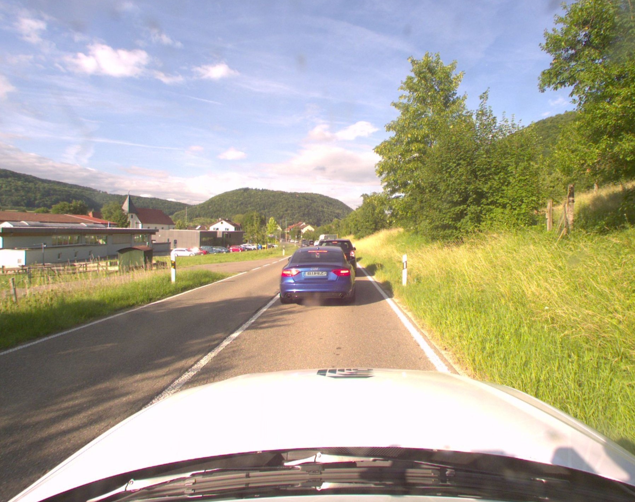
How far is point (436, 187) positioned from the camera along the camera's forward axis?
18112 mm

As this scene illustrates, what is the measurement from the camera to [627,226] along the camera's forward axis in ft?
27.2

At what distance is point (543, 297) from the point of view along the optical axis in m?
5.15

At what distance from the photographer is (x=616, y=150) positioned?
19.3 feet

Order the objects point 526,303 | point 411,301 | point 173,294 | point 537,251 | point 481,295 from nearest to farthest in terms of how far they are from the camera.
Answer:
1. point 526,303
2. point 481,295
3. point 411,301
4. point 537,251
5. point 173,294

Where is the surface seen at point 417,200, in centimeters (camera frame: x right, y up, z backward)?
(722, 354, -2385)

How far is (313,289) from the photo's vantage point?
24.9 ft

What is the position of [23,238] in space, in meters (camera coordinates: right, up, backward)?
(-38.76, 1.75, -48.37)

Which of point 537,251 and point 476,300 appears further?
point 537,251

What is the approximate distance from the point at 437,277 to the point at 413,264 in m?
3.78

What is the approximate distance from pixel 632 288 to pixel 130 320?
8801 millimetres

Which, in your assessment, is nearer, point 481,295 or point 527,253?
point 481,295

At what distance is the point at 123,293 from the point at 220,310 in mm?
3068

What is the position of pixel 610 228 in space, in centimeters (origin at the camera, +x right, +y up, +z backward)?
(809, 61, -890)

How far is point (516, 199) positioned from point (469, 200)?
2.10m

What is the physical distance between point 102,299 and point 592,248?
10898 millimetres

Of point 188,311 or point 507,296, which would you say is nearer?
point 507,296

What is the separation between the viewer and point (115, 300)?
8481mm

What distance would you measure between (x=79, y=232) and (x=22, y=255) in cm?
1127

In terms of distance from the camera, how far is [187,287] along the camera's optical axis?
37.4 ft

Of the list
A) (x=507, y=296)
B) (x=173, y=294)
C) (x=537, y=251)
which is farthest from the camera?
(x=173, y=294)

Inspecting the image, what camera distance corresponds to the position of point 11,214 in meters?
72.3

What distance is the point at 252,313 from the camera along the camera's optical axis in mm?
7345
